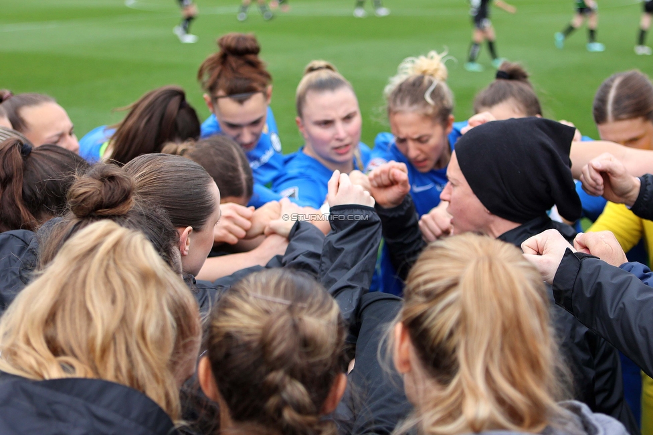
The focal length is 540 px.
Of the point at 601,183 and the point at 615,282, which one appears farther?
the point at 601,183

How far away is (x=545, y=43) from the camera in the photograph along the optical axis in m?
15.3

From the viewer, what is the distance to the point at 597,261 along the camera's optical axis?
1.73 meters

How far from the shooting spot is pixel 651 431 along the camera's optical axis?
2250mm

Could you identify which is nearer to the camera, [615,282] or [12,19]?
[615,282]

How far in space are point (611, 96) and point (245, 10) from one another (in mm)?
20941

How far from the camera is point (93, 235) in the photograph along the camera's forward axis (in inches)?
56.0

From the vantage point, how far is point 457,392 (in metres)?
1.25

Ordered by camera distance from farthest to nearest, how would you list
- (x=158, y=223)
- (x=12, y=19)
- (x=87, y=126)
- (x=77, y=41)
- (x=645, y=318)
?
(x=12, y=19) > (x=77, y=41) > (x=87, y=126) > (x=158, y=223) > (x=645, y=318)

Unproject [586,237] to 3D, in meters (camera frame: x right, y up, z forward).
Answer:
(0.95, -0.07, 1.98)

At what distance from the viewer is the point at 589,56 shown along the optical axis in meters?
13.5

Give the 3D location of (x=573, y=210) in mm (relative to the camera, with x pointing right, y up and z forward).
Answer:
(1130, 32, 2490)

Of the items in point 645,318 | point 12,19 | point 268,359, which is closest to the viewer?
point 268,359

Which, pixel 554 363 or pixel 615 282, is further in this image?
pixel 615 282

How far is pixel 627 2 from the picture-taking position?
2434cm

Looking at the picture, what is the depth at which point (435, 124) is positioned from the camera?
143 inches

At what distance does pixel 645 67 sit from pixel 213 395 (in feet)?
44.1

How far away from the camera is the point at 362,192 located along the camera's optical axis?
7.51 ft

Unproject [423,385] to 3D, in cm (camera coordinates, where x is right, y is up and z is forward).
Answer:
(25, -43, 138)

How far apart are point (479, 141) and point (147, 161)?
4.73 ft

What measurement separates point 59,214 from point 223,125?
200cm

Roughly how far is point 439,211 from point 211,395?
201 cm

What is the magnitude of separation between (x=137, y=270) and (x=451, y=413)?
0.85 m
